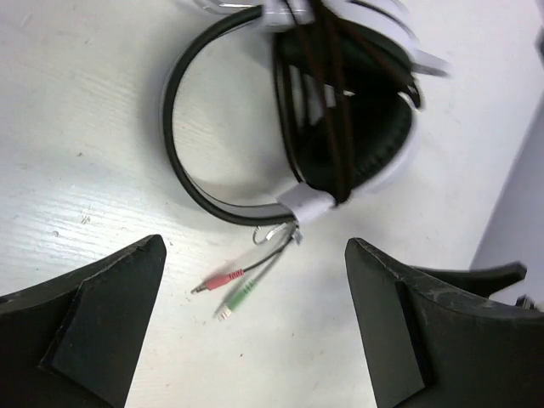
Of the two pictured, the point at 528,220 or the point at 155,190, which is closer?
the point at 155,190

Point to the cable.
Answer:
[336, 93]

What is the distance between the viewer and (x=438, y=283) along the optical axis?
91 mm

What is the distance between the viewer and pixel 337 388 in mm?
471

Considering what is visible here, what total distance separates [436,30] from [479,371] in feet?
1.433

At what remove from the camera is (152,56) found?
0.747ft

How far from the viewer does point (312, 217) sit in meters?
0.264

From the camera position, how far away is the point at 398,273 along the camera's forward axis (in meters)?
0.097

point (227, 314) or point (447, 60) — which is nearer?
point (227, 314)

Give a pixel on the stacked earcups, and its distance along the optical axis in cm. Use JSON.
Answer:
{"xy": [378, 140], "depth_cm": 23.4}

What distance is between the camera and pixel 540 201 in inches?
24.70

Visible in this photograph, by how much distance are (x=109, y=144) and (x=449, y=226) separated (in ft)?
1.674

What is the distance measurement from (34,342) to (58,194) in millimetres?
177

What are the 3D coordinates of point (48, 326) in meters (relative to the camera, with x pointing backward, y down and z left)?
(-0.073, 0.026, 0.048)

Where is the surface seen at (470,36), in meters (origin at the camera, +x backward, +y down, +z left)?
(-0.429, -0.222, -0.267)

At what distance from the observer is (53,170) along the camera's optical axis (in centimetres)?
21.3

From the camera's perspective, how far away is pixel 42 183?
212 millimetres

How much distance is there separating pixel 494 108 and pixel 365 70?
16.00 inches

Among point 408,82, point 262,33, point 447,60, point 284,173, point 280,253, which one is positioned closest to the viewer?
point 408,82
